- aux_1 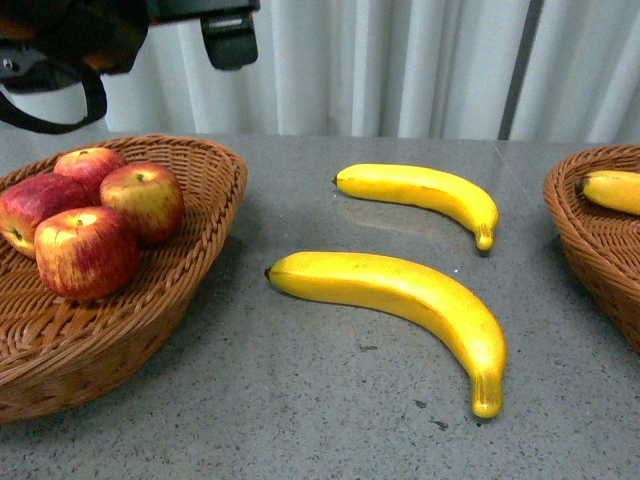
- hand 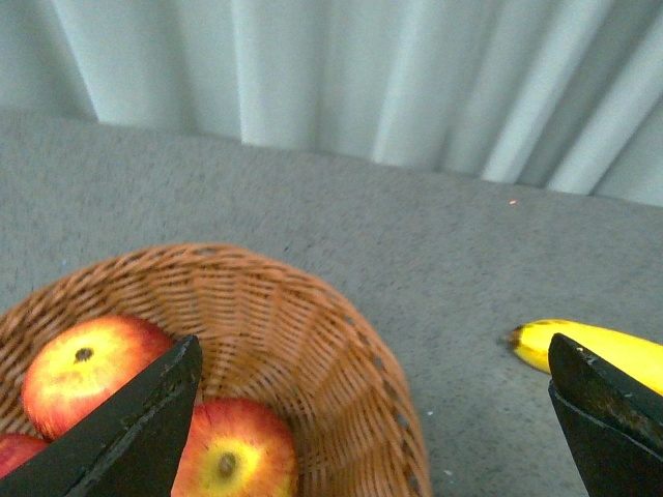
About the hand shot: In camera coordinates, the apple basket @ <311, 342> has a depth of 24.6 centimeters.
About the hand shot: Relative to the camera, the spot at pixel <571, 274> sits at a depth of 36.2 centimeters.
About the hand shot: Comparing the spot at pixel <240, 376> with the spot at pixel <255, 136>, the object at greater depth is the spot at pixel <255, 136>.
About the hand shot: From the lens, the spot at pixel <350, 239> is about 36.3 centimeters away.
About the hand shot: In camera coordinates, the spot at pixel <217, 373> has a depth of 26.0 centimeters.
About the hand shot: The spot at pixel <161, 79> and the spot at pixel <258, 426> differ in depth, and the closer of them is the spot at pixel <258, 426>.
